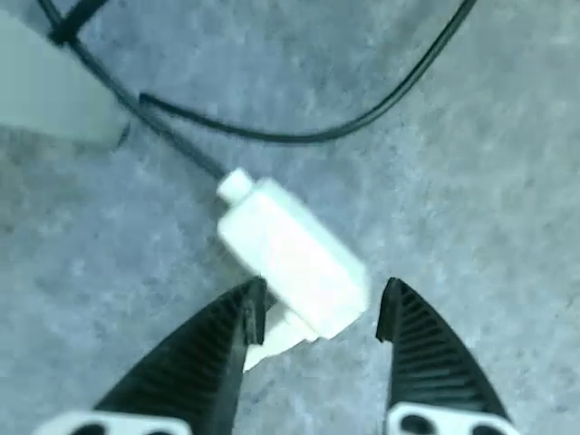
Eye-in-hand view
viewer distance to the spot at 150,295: 131 millimeters.
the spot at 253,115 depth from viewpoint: 118 millimeters.
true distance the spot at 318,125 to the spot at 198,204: 43 millimeters.
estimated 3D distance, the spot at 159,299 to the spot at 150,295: 3 millimeters.
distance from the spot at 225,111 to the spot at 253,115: 8 millimeters.
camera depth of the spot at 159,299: 132 millimeters.
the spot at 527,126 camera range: 121 millimeters.
